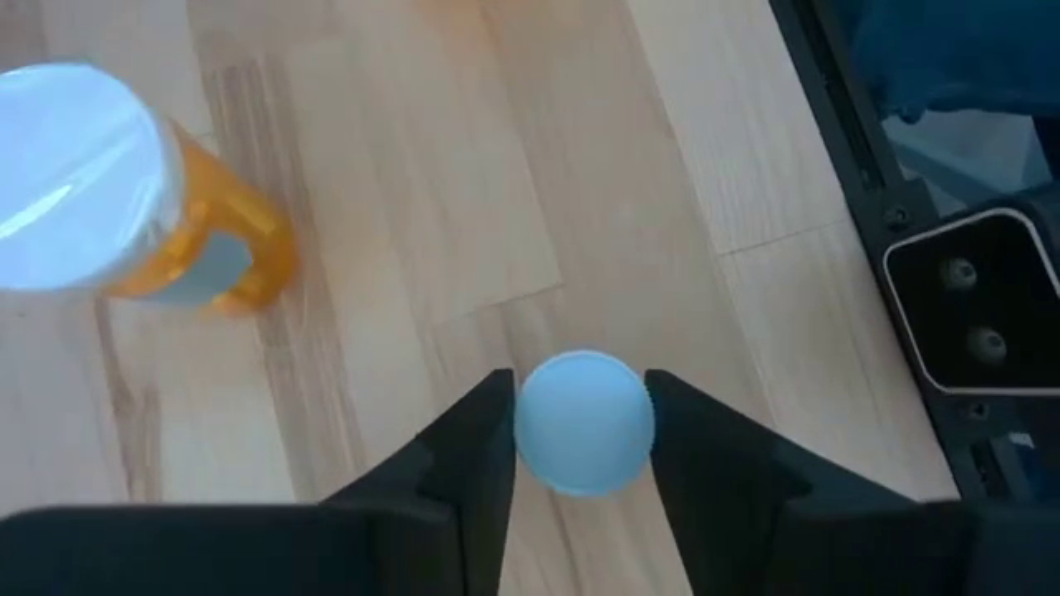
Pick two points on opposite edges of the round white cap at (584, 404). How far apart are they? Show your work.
Real size: about 2.6 cm
Edges: (584, 351), (584, 495)
Size in the image = 495 - 351 = 144 px
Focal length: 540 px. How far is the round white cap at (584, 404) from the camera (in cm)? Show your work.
Distance = focal length * real size / size in the image = 540 * 2.6 / 144 = 9.8 cm
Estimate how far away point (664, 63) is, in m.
0.172
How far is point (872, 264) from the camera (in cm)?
16.1
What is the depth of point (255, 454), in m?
0.158
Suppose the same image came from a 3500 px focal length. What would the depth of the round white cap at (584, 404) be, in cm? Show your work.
Distance = focal length * real size / size in the image = 3500 * 2.6 / 144 = 63.2 cm
